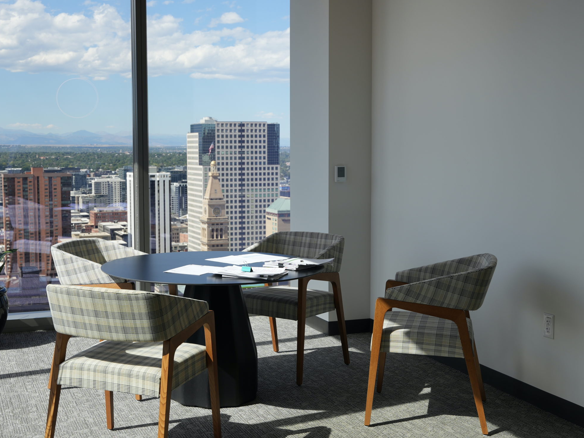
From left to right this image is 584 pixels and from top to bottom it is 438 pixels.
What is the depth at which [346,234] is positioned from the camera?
4664mm

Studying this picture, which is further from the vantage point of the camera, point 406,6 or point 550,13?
point 406,6

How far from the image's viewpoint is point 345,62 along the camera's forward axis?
15.1ft

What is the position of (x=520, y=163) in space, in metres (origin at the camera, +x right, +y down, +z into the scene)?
(1.24, -0.30, 3.28)

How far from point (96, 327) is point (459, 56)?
2723 millimetres

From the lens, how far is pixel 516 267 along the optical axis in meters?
3.31

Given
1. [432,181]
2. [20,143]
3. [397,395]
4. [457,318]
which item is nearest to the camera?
[457,318]

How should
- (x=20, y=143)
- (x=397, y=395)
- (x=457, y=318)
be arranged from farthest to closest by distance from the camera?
1. (x=20, y=143)
2. (x=397, y=395)
3. (x=457, y=318)

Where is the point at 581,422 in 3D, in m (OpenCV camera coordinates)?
(1.41, 1.00, 2.91)

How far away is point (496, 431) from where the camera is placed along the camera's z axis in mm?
2869

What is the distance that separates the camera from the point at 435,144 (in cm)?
399

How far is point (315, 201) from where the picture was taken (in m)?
4.79

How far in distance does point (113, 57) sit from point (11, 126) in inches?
38.6

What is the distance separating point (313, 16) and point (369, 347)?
2.59 m

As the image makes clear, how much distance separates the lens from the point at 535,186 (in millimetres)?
3172

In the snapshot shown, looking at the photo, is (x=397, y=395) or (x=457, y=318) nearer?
(x=457, y=318)

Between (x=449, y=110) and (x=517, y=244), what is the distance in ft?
3.38

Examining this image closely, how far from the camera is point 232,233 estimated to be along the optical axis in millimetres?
5434

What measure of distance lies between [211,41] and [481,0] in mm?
2535

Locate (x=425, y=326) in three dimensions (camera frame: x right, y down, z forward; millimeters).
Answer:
(672, 542, 2999)

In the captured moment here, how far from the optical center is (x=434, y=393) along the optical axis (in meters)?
3.38

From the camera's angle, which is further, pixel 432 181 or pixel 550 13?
pixel 432 181

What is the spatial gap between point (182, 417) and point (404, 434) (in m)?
1.11
